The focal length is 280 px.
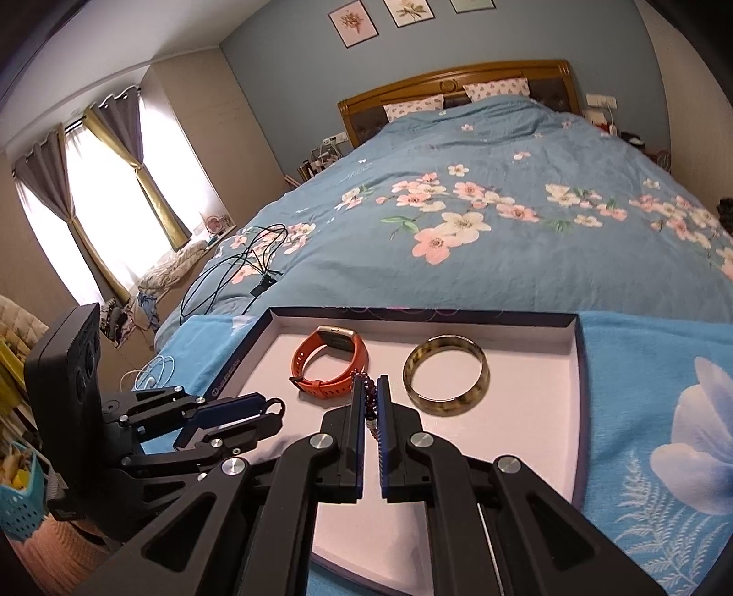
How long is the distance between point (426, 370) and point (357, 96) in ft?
7.675

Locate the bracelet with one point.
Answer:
(370,404)

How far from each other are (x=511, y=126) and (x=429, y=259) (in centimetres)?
124.6

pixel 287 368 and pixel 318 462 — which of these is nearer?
pixel 318 462

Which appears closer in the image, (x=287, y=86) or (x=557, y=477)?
(x=557, y=477)

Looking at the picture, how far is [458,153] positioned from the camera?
810mm

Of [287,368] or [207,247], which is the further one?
[207,247]

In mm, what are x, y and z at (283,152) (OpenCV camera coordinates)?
(-852, -1668, 2413)

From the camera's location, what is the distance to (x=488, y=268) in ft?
1.198

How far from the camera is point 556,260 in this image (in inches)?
12.80

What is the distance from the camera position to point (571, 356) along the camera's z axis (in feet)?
0.522

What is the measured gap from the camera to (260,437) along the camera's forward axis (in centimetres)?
16.3

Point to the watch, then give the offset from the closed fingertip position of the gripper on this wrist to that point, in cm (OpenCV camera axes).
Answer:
[328,360], offset (-3.7, 0.2, 12.5)

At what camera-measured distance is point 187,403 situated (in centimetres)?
16.3

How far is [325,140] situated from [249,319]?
242.2cm

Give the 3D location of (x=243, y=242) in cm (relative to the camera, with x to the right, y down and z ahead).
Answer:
(-48.1, -29.1, 98.8)

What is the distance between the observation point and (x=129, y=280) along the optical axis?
1.723 meters

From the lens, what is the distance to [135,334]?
4.890 ft

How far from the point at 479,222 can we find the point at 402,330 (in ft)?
1.046
